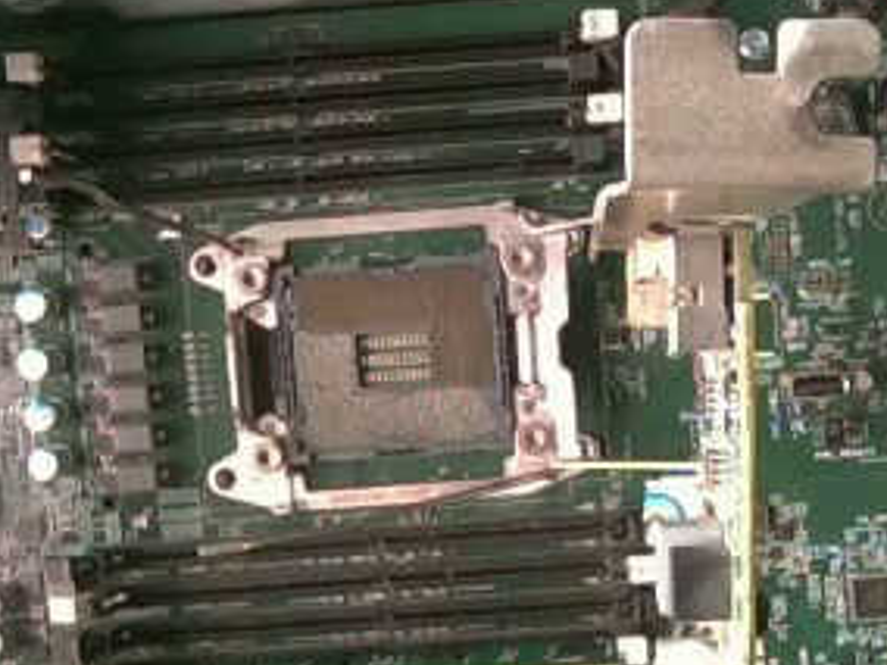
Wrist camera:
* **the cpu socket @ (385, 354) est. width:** 86 mm
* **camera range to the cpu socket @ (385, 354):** 320 mm
